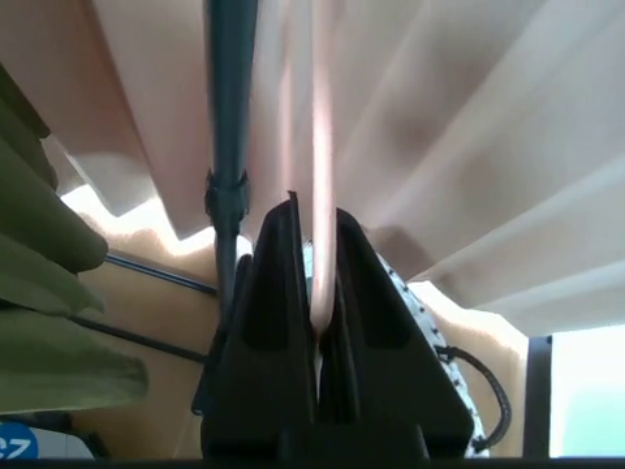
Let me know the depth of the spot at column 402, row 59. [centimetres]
Looks like 46.7 centimetres.
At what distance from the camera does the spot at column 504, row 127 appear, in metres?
Depth: 0.533 metres.
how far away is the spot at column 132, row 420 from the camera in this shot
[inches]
I'd estimate 34.5 inches.
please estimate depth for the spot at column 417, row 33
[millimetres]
Roughly 432 millimetres from the viewpoint.
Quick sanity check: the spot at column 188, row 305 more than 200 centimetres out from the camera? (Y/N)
N.
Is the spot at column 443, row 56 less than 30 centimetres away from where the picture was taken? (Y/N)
N.
